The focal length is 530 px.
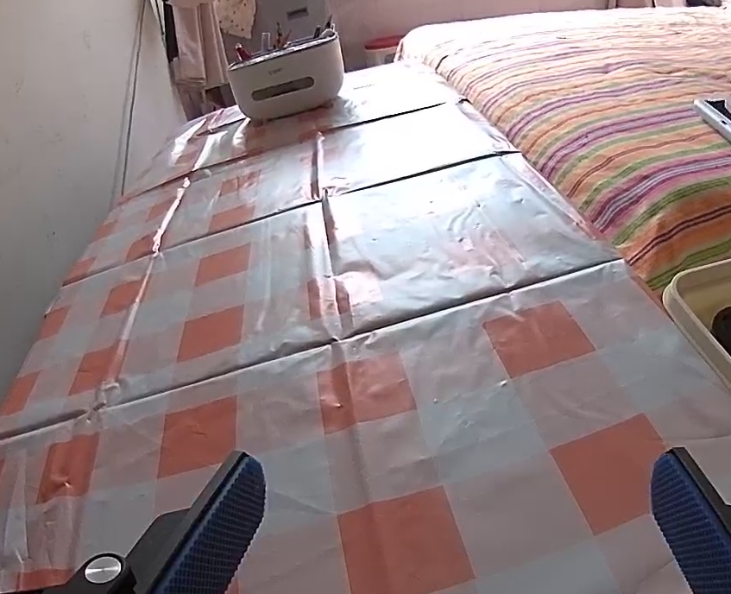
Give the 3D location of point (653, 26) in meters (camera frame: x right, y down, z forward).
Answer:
(0.707, -0.715, 1.094)

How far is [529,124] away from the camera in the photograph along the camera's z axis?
66.3 centimetres

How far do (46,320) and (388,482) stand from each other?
0.47 meters

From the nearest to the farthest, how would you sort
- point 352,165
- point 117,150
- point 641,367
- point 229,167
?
1. point 641,367
2. point 352,165
3. point 229,167
4. point 117,150

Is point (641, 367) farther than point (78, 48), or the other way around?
point (78, 48)

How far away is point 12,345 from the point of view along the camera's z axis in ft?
2.27

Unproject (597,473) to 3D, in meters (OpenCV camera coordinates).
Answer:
(0.111, 0.086, 0.230)

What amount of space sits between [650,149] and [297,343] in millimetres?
412

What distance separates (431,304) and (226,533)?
29.0 cm

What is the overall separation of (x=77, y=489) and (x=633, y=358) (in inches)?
14.58

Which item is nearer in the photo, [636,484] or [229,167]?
[636,484]

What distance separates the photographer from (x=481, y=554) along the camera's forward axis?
21.4cm

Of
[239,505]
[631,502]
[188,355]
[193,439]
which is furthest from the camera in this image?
[188,355]

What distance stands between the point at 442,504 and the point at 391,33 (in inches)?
109.68

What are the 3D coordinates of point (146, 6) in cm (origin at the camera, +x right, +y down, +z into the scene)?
(-74.6, -92.7, 143.6)

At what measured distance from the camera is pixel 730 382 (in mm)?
243

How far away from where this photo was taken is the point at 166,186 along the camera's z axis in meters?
0.78

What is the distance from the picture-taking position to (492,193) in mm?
491

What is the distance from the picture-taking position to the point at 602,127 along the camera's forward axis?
56.7cm

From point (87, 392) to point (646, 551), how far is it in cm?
40.9

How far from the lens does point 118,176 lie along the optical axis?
1167 mm

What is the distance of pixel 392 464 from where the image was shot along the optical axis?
0.888ft
